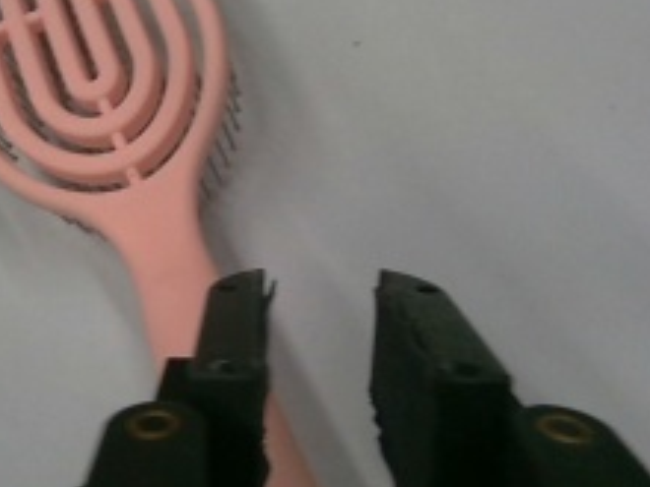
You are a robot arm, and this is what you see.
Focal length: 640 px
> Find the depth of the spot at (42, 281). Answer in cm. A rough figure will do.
approximately 17 cm
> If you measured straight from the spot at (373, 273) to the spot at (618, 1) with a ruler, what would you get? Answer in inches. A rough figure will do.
approximately 5 in
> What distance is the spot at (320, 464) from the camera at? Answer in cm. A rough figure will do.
approximately 16 cm
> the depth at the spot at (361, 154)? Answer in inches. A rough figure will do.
approximately 8 in
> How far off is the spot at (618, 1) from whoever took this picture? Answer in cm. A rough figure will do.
approximately 22 cm
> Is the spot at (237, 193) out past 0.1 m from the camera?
yes
